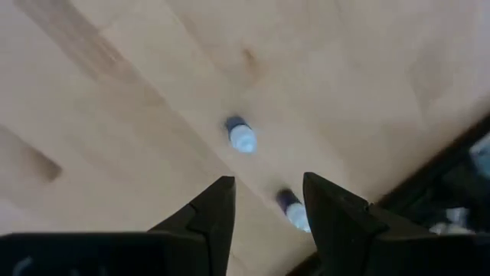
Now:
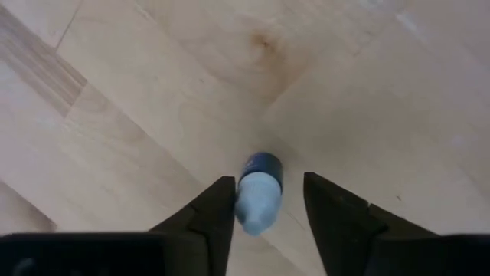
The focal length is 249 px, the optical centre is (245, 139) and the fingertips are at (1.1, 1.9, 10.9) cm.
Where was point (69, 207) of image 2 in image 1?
[80, 153]
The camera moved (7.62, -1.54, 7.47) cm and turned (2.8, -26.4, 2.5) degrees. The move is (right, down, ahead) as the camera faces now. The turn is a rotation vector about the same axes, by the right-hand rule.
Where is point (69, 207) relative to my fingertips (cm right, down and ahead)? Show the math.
Match in image 1: (80, 153)
Lens distortion: small
Corrected for the turn = (80, 153) rotated by (-2.8, 26.4, -2.5) degrees = (214, 166)
Shift in x = 214 - 69 = 145 px
Pixels from centre = 214 - 245 = -31 px
Depth = (focal length * move right - pixels from centre * move ahead) / shift = (249 * 7.62 - (-31) * 7.47) / 145 = (1897.38 - (-231.57)) / 145 = 2128.95 / 145 = 14.7 cm
Right of the camera = (x - centre x) * depth / focal length = (69 - 245) * 14.7 / 249 = -10.4 cm
Down from the camera = (y - centre y) * depth / focal length = (207 - 139) * 14.7 / 249 = 4.0 cm
From the fingertips = (right, down, depth) - fingertips = (-10.4, 4.0, 14.7) - (1.1, 1.9, 10.9) = (-11.5, 2.1, 3.8) cm
Between the fingers? no
